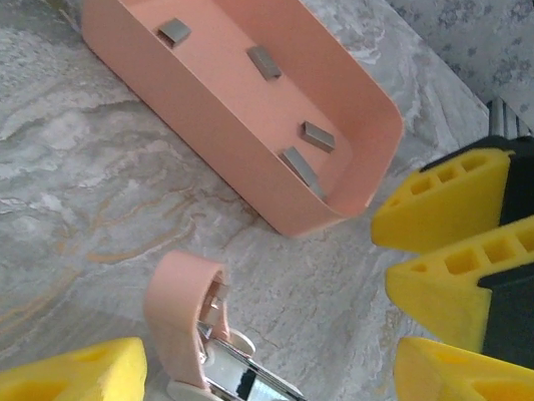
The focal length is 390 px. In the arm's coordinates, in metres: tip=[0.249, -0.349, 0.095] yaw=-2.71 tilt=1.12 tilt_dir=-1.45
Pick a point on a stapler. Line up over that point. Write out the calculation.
Stapler: at (184, 307)
Going straight down, the gripper lands at: (184, 392)
Error right in the picture: about -0.019 m
Error up in the picture: about 0.013 m
Picture right, in the arm's axes = (cos(yaw), sin(yaw)) = (cos(-2.71), sin(-2.71)) = (-0.908, -0.418)
Picture up, in the arm's axes = (-sin(yaw), cos(yaw)) = (0.418, -0.908)
Move = error right * picture right + error up * picture up = -0.019 * (-0.908, -0.418) + 0.013 * (0.418, -0.908) = (0.023, -0.004) m
New position = tip + move = (0.249, -0.349) + (0.023, -0.004) = (0.272, -0.353) m
Length of the move = sqrt(0.023^2 + (-0.004)^2) = 0.023 m
Lined up to begin with (within 0.02 m)? 0.023 >= 0.02, so no
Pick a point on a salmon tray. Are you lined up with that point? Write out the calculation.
Salmon tray: at (190, 102)
Going straight down, the gripper lands at: (184, 392)
Error right in the picture: about -0.017 m
Error up in the picture: about 0.123 m
Picture right, in the arm's axes = (cos(yaw), sin(yaw)) = (cos(-2.71), sin(-2.71)) = (-0.908, -0.418)
Picture up, in the arm's axes = (-sin(yaw), cos(yaw)) = (0.418, -0.908)
Move = error right * picture right + error up * picture up = -0.017 * (-0.908, -0.418) + 0.123 * (0.418, -0.908) = (0.067, -0.105) m
New position = tip + move = (0.249, -0.349) + (0.067, -0.105) = (0.316, -0.454) m
Length of the move = sqrt(0.067^2 + (-0.105)^2) = 0.125 m
Lined up (within 0.02 m)? 0.125 >= 0.02, so no
